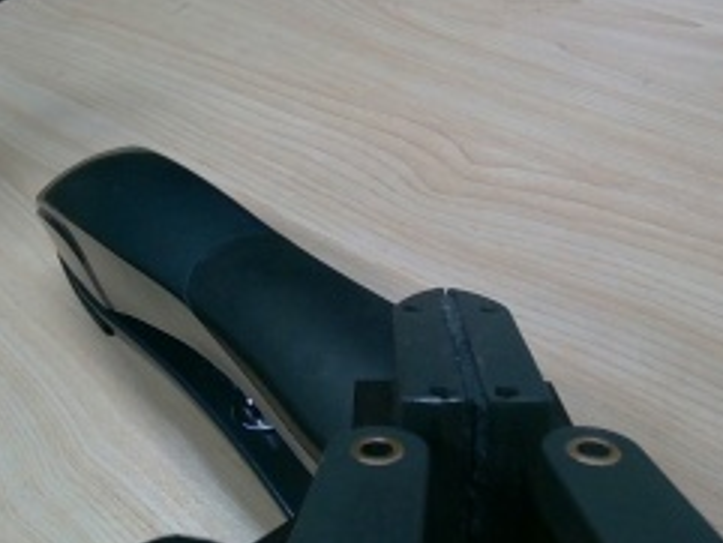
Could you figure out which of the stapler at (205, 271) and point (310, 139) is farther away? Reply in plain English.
Point (310, 139), by depth.

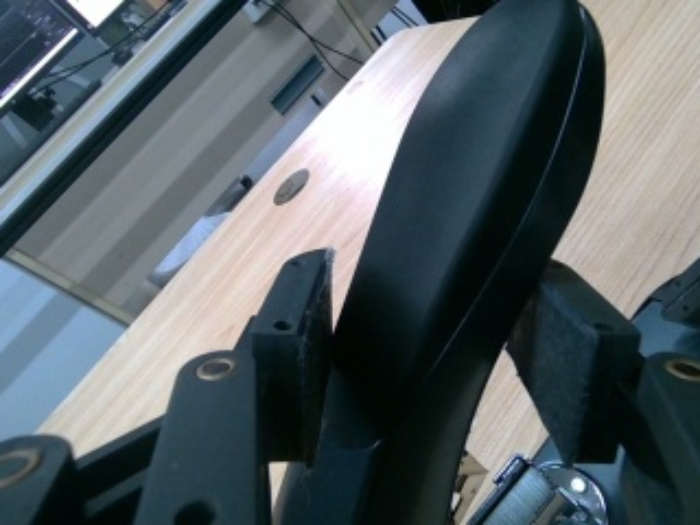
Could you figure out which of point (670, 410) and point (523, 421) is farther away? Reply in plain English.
Point (523, 421), by depth.

